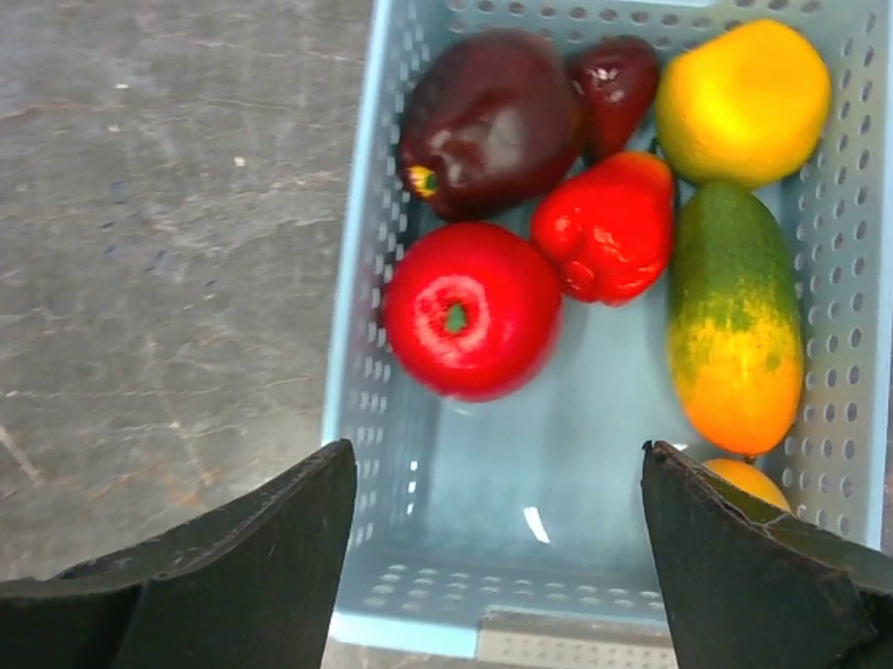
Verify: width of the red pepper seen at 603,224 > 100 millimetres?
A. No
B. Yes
A
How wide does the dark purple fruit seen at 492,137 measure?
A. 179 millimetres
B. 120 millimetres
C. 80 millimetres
C
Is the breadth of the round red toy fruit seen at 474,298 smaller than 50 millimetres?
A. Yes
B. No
B
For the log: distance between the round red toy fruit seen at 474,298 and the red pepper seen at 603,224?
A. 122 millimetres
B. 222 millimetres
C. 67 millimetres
C
